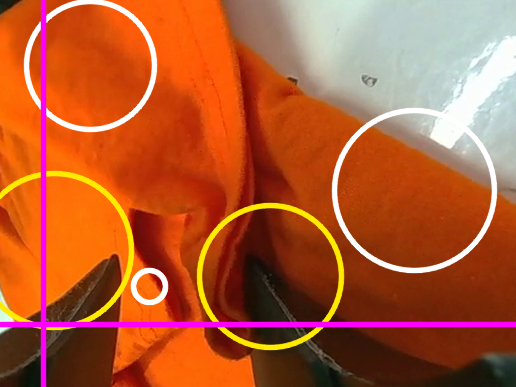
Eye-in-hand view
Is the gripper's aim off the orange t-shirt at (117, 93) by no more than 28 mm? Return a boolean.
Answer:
False
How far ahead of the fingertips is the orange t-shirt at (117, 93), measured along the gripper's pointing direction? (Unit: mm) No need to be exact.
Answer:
37 mm.
